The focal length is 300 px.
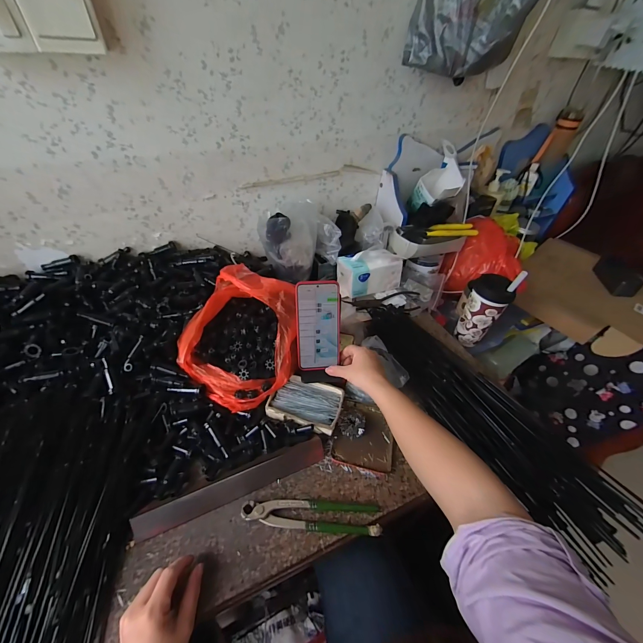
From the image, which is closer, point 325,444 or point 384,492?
point 384,492

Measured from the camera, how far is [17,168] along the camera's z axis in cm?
51.5

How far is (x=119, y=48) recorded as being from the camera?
47.3cm

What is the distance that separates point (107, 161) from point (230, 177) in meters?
0.23

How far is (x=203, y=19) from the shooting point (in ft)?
1.60

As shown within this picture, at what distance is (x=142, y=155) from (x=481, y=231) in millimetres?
812

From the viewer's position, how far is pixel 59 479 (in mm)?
402

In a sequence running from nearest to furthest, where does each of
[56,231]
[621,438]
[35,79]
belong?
[35,79] < [56,231] < [621,438]

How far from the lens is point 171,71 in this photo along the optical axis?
51.4cm

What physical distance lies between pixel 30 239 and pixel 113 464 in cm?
49.5

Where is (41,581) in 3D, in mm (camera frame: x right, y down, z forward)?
(-327, 305, 339)

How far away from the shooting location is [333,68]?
1.995ft

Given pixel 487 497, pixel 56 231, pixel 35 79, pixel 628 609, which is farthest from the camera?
pixel 628 609

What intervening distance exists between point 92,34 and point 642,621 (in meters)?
2.31

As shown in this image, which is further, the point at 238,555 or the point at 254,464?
the point at 254,464

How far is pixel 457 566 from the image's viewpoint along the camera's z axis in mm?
295

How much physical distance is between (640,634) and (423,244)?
1.72 m

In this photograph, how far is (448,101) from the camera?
0.76 metres

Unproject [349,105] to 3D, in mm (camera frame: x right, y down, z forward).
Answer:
(64, -483, 668)

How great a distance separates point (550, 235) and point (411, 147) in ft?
2.25

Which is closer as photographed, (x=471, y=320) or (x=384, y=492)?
(x=384, y=492)

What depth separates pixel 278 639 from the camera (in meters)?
0.84

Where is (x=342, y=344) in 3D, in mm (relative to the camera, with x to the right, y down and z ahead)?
(45, 50, 632)
